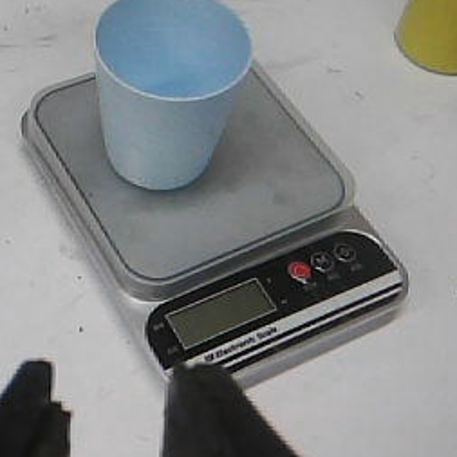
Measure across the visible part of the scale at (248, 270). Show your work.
Physical size ≈ 14.3 cm
Edges: (101, 268), (322, 144)
Size in the image = sqrt((322 - 101)^2 + (268 - 144)^2) = 253 px
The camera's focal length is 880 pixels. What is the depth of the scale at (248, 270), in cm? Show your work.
Depth = focal length * physical size / size in the image = 880 * 14.3 / 253 = 49.7 cm
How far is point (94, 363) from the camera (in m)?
0.442
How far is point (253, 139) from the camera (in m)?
0.488
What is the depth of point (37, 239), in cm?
48.5
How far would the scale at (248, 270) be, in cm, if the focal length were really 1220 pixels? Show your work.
Depth = focal length * physical size / size in the image = 1220 * 14.3 / 253 = 69.0 cm
